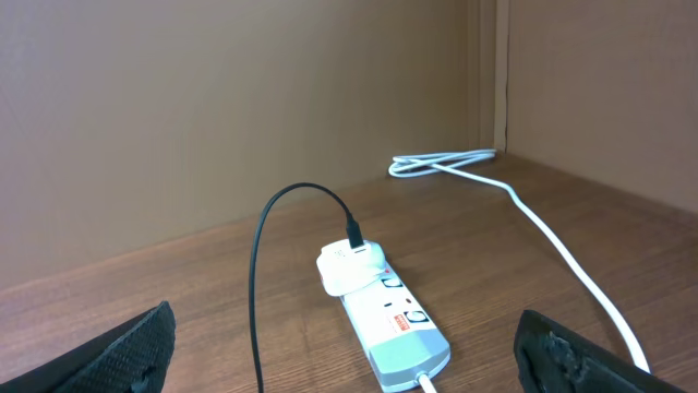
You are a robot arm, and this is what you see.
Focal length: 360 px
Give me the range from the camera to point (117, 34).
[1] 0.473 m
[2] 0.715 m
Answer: 1
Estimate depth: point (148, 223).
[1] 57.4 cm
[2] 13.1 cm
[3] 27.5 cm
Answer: 1
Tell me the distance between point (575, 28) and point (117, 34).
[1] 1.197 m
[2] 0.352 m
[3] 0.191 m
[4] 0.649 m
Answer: 4
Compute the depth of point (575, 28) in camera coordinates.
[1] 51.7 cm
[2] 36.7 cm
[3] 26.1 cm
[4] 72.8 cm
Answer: 1
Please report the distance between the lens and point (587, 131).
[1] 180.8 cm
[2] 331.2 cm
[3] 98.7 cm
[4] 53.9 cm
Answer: 4
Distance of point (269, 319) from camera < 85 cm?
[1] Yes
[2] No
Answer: 1
